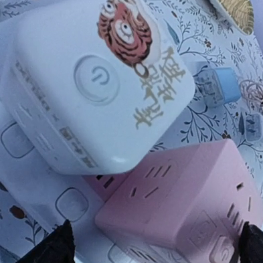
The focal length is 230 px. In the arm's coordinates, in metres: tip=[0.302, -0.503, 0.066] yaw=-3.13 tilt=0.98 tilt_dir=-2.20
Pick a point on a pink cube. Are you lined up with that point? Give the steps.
Pink cube: pixel (184, 200)
Where the gripper would land if it went straight down: (156, 239)
Offset right in the image ≈ -0.003 m
Offset up in the image ≈ 0.019 m
Image right, in the arm's axes = (cos(yaw), sin(yaw)) = (cos(-3.13), sin(-3.13)) = (-1.000, -0.012)
Image up, in the arm's axes = (-sin(yaw), cos(yaw)) = (0.012, -1.000)
Move = offset right * image right + offset up * image up = -0.003 * (-1.000, -0.012) + 0.019 * (0.012, -1.000) = (0.003, -0.019) m
New position = tip + move = (0.302, -0.503) + (0.003, -0.019) = (0.305, -0.522) m
Distance to move = sqrt(0.003^2 + (-0.019)^2) = 0.019 m
Lined up (within 0.02 m)? 0.019 < 0.02, so yes
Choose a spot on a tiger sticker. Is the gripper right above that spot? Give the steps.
Tiger sticker: pixel (124, 31)
Where the gripper would land if it went straight down: (156, 239)
Offset right in the image ≈ -0.037 m
Offset up in the image ≈ 0.073 m
Image right, in the arm's axes = (cos(yaw), sin(yaw)) = (cos(-3.13), sin(-3.13)) = (-1.000, -0.012)
Image up, in the arm's axes = (-sin(yaw), cos(yaw)) = (0.012, -1.000)
Move = offset right * image right + offset up * image up = -0.037 * (-1.000, -0.012) + 0.073 * (0.012, -1.000) = (0.038, -0.073) m
New position = tip + move = (0.302, -0.503) + (0.038, -0.073) = (0.340, -0.576) m
Distance to move = sqrt(0.038^2 + (-0.073)^2) = 0.082 m
Lined up (within 0.02 m)? 0.082 >= 0.02, so no
